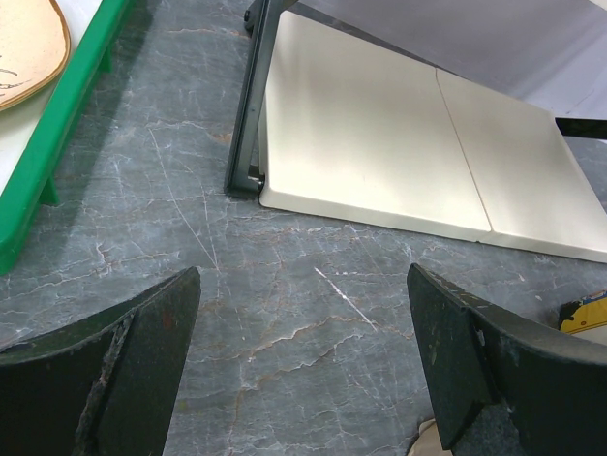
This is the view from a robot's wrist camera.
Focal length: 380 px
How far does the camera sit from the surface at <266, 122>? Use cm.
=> The surface at <266, 122> sits about 31.5 cm away.
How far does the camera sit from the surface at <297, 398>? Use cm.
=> The surface at <297, 398> sits about 24.5 cm away.
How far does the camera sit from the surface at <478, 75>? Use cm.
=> The surface at <478, 75> sits about 60.6 cm away.
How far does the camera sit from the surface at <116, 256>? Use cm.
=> The surface at <116, 256> sits about 24.3 cm away.
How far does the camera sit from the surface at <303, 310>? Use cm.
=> The surface at <303, 310> sits about 27.7 cm away.
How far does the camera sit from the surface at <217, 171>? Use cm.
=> The surface at <217, 171> sits about 30.6 cm away.
